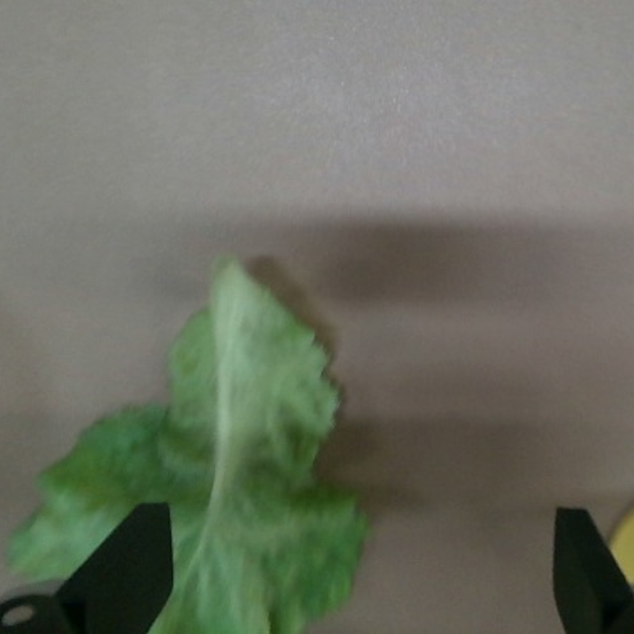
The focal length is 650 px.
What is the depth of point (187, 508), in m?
0.226
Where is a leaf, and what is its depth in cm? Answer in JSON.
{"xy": [268, 540], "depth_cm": 23.2}
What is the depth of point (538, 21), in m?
0.216
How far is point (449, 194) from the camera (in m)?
0.226
